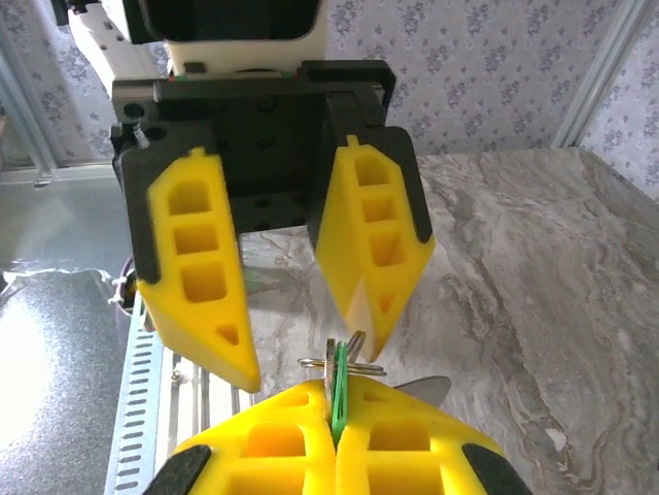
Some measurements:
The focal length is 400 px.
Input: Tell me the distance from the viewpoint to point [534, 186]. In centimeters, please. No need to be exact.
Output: 72 centimeters
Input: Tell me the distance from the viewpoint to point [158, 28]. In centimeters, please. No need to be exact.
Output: 11 centimeters
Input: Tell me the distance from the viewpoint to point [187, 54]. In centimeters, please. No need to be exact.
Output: 12 centimeters
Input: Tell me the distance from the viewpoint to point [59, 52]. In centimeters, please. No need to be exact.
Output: 58 centimeters
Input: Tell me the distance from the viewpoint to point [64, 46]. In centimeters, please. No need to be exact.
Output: 57 centimeters
